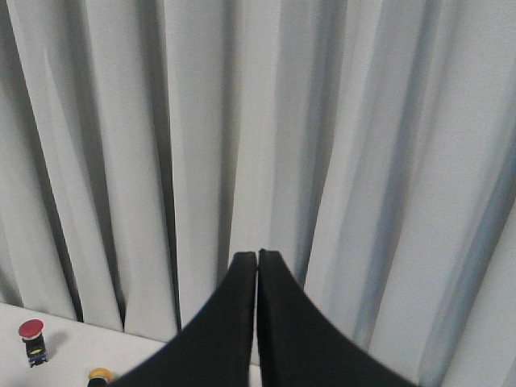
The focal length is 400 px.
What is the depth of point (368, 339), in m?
0.67
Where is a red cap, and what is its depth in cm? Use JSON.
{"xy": [31, 328], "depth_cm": 68.6}
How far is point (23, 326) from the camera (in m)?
0.69
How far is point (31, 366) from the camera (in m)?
0.70
